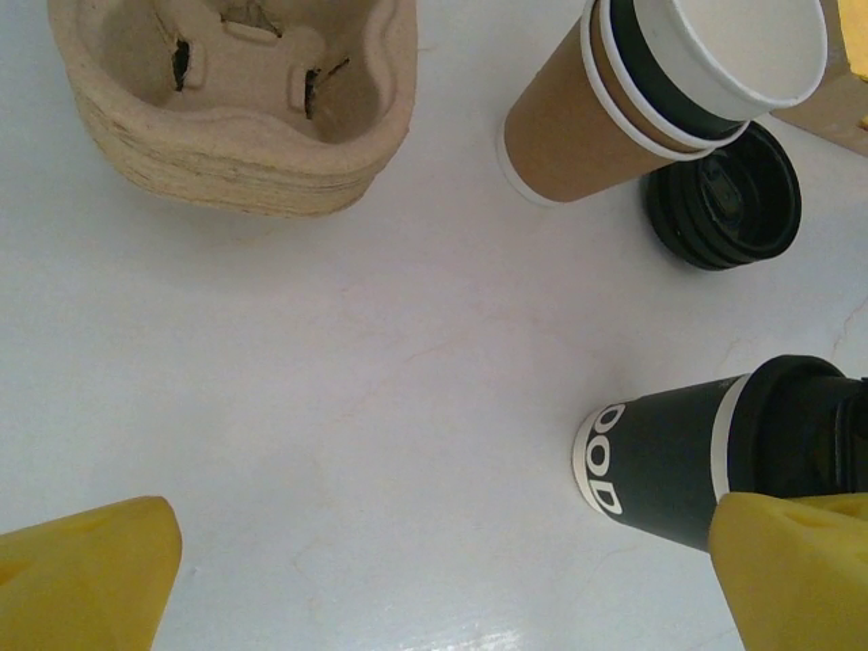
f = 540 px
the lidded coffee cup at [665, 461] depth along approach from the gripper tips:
10.4 cm
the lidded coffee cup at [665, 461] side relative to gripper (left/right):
Right
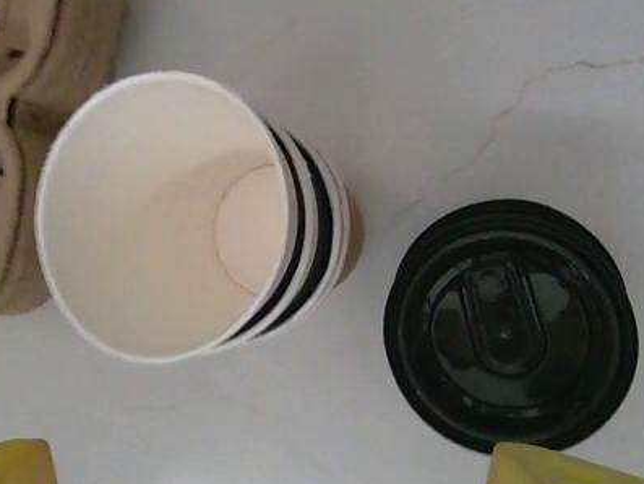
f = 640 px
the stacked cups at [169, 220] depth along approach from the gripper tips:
16.9 cm
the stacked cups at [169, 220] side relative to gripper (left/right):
Left
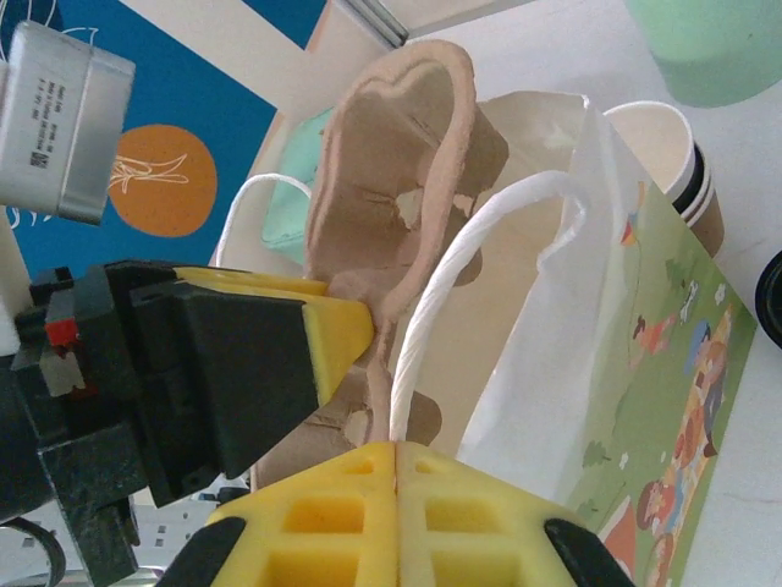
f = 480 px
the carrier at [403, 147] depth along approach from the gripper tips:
15.7 cm
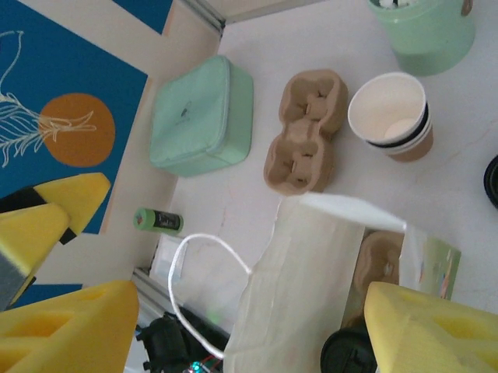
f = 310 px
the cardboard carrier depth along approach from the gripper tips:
27.3 cm
